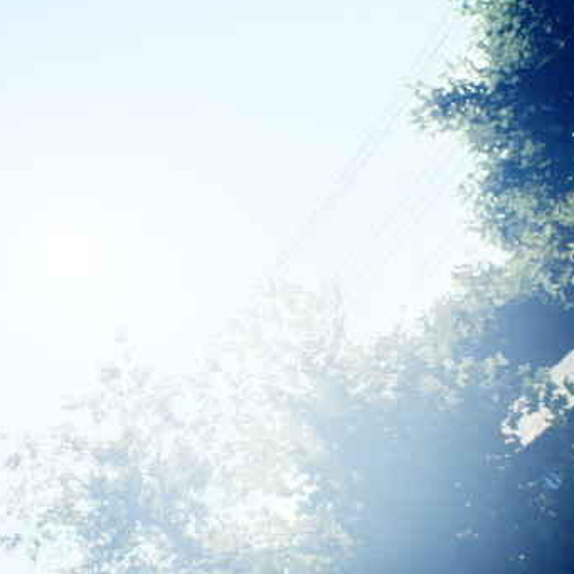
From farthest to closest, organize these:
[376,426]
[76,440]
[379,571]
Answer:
[76,440], [376,426], [379,571]

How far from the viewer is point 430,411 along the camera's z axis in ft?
11.5

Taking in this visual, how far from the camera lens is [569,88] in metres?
46.6

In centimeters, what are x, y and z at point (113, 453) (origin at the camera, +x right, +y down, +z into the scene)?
(-958, 929, 2746)

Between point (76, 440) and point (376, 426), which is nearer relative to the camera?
point (376, 426)

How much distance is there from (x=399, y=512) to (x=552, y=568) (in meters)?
0.86

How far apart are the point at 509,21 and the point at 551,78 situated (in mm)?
6000

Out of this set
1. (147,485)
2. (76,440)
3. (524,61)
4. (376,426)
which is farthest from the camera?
(524,61)

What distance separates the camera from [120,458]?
27509 millimetres

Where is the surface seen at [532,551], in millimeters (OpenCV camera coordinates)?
(1386, 1552, 3154)

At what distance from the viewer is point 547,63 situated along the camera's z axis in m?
46.2

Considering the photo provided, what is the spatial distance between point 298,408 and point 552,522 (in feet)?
5.06

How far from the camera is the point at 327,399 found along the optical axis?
3466mm

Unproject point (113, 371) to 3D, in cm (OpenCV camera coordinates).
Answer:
(-991, 494, 2893)

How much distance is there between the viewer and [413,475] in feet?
10.3

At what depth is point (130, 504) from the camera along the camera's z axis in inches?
1167

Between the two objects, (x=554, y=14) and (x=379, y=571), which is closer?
(x=379, y=571)

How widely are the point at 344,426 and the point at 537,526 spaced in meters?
1.18

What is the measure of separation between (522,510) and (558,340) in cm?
5675

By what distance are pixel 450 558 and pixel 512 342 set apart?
58.0m

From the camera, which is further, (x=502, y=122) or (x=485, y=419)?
(x=502, y=122)

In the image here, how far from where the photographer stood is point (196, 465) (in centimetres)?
2646

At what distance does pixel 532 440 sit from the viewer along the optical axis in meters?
28.5
